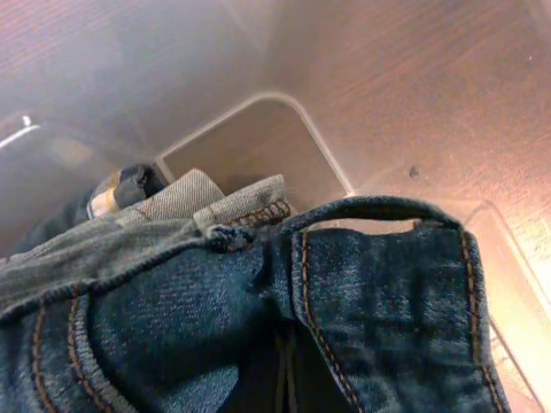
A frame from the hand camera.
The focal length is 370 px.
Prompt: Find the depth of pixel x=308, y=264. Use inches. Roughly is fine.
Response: About 4 inches.

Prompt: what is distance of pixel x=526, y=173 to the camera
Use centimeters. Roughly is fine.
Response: About 21 centimeters.

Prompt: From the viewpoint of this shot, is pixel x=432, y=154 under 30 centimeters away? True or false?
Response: True.

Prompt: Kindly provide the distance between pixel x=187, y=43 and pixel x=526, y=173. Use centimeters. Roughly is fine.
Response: About 20 centimeters.

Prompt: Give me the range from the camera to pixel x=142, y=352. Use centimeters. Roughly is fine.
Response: About 9 centimeters.

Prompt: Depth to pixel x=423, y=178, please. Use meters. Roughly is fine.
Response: About 0.20 meters.

